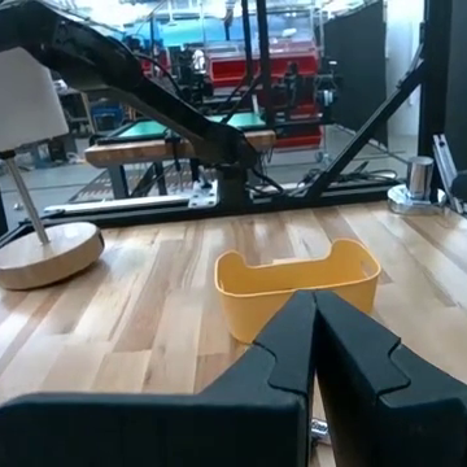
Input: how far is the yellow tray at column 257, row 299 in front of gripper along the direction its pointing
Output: ~23.3cm
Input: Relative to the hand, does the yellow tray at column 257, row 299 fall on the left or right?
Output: left
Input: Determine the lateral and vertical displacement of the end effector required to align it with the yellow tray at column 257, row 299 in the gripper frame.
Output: 3.1cm left / 12.3cm down
